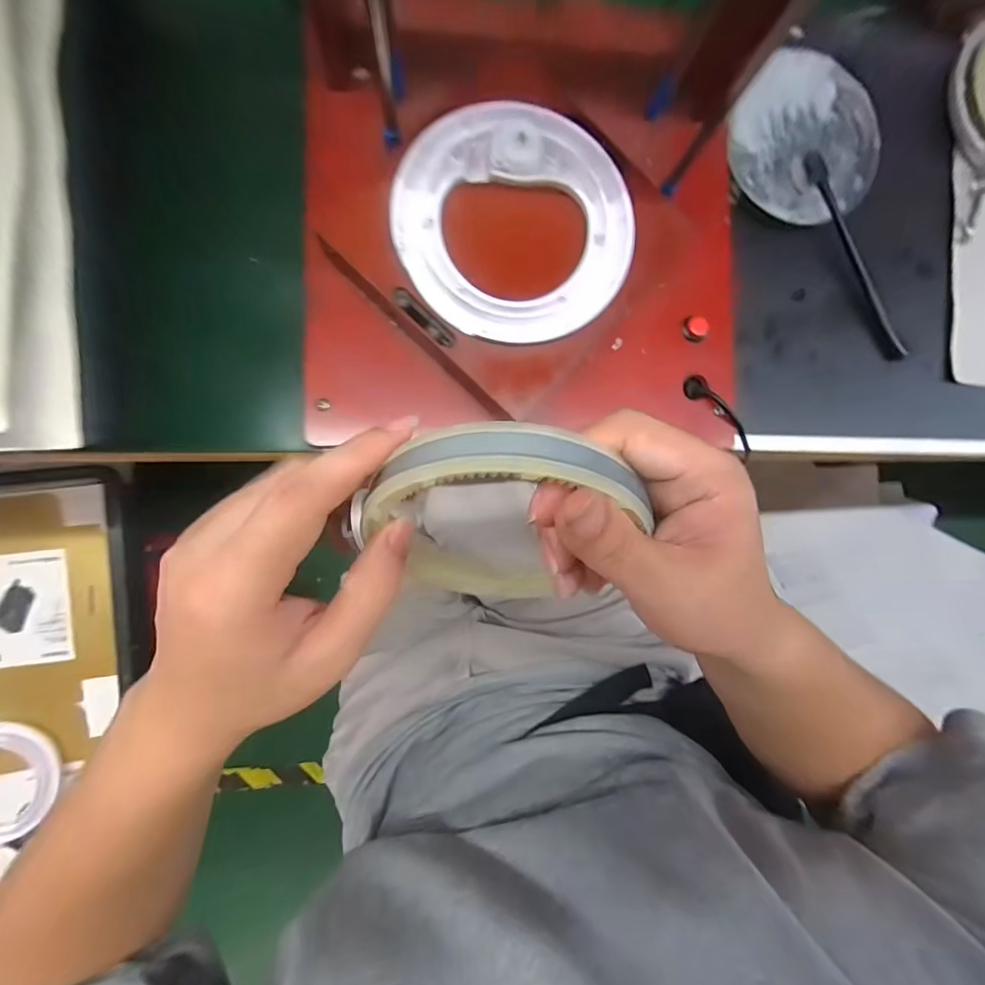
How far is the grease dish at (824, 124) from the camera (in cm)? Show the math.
Edges: (801, 46), (801, 226)
True size ≈ 14.1 cm
Size in the image = 226 - 46 = 180 px
Focal length ≈ 440 px
Depth = focal length * true size / size in the image = 440 * 14.1 / 180 = 34.5 cm
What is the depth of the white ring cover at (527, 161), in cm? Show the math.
Edges: (389, 223), (635, 223)
True size ≈ 13.9 cm
Size in the image = 635 - 389 = 246 px
Depth = focal length * true size / size in the image = 440 * 13.9 / 246 = 24.9 cm
